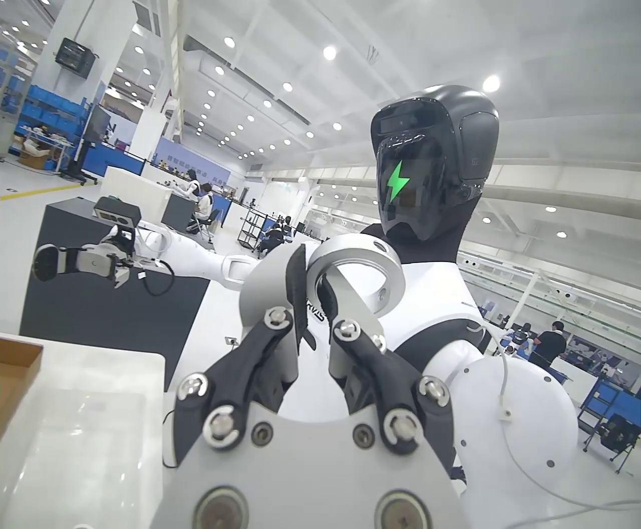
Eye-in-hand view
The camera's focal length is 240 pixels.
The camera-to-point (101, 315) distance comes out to 1.1m.
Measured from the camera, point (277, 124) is 7.6m away.
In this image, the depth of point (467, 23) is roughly 3.2m.
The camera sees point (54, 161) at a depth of 4.5m.
